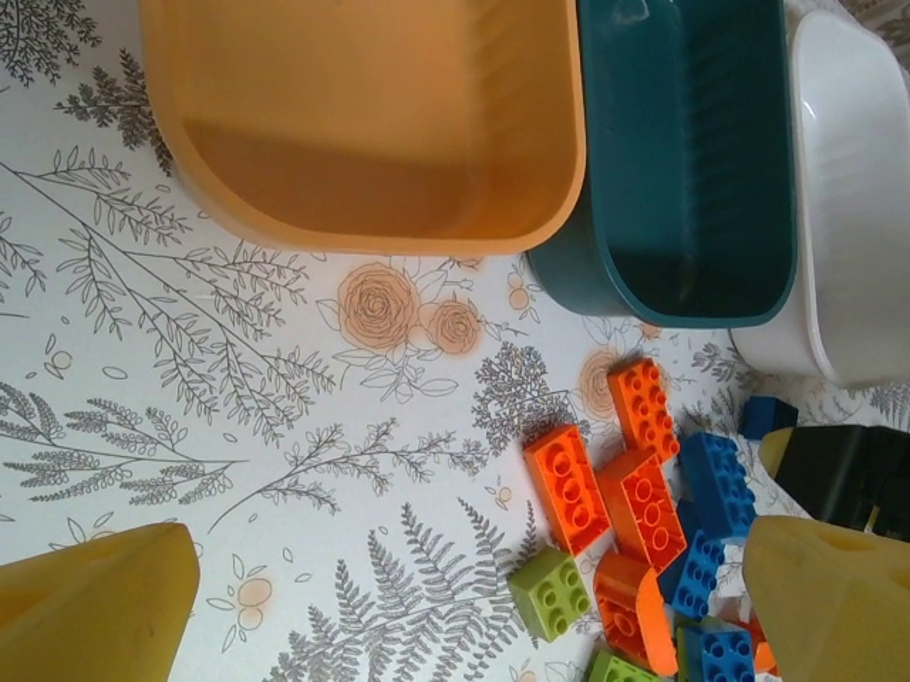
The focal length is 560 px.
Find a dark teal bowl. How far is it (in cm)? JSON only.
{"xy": [677, 237], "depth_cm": 36.0}
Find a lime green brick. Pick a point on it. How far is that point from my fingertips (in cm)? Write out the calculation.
Where the fingertips would meet: pixel (470, 544), depth ≈ 9.4 cm
Lime green brick: pixel (548, 590), depth ≈ 26.9 cm
Forward = object depth - fingertip depth = 26.9 - 9.4 = 17.5 cm
Right of the fingertips ≈ 4.1 cm
Down from the fingertips ≈ 8.7 cm
Straight-line distance = √(forward² + right² + down²) = √(17.5² + 4.1² + 8.7²) = 20.0 cm
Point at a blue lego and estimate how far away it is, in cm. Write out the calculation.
Location: (725, 500)
Edge pixels: (702, 431), (737, 543)
Size in pixels = √((737 - 702)² + (543 - 431)²) = 117 px
Actual size ≈ 6.7 cm
Depth = focal length · actual size / size in pixels = 560 · 6.7 / 117 = 32.1 cm
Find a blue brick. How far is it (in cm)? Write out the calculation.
Location: (718, 647)
Edge pixels: (686, 650), (751, 650)
Size in pixels = 751 - 686 = 65 px
Actual size ≈ 3.7 cm
Depth = focal length · actual size / size in pixels = 560 · 3.7 / 65 = 31.9 cm
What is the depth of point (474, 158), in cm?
27.7
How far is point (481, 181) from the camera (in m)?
0.28
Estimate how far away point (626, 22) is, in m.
0.35
